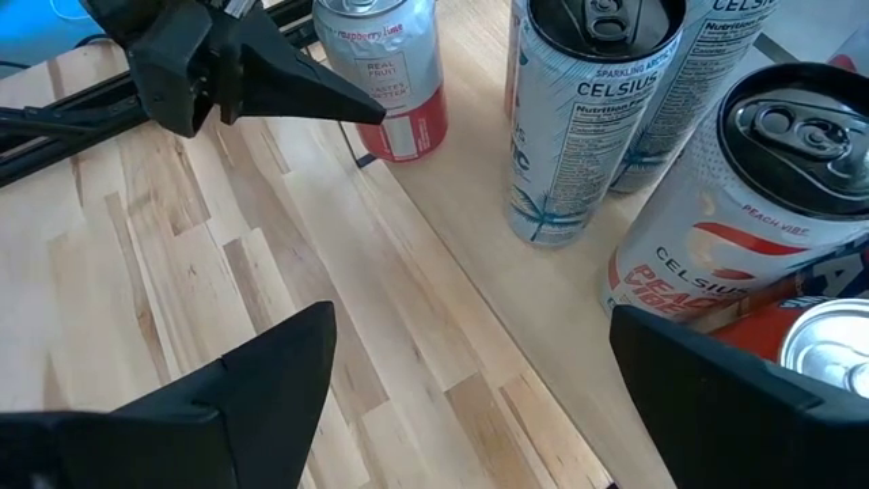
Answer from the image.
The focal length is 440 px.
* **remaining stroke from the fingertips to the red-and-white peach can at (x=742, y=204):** 0.029 m.
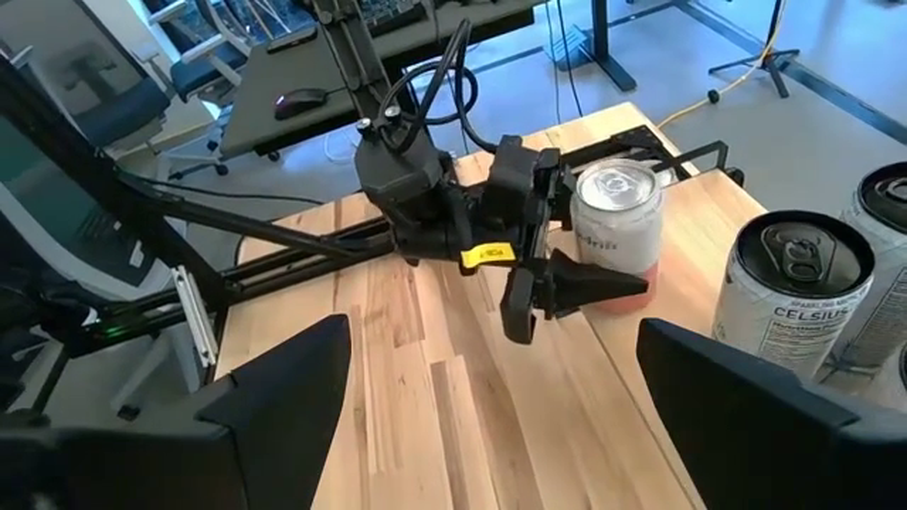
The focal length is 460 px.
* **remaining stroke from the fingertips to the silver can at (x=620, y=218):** 0.206 m.
